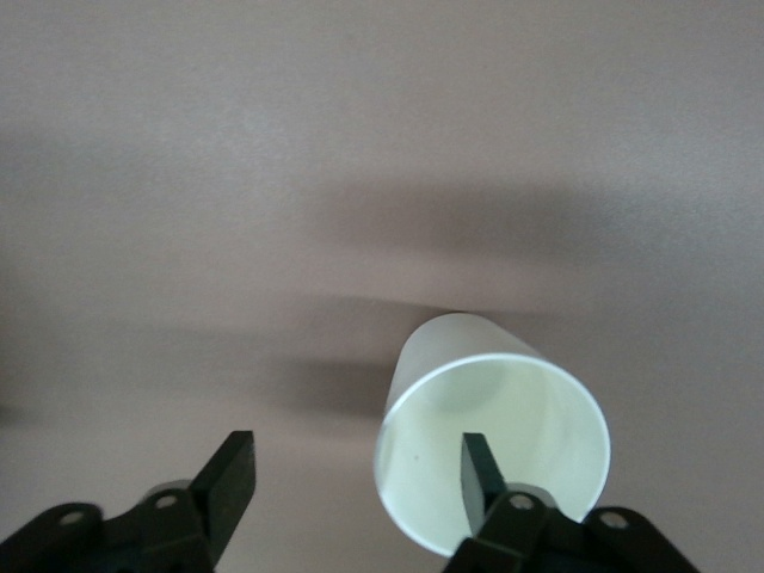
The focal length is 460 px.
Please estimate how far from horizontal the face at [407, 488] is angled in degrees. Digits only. 87
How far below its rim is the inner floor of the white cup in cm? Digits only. 8
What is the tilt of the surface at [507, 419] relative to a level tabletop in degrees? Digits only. 77
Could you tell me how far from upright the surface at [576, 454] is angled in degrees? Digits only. 6
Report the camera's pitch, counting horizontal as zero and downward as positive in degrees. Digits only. 77
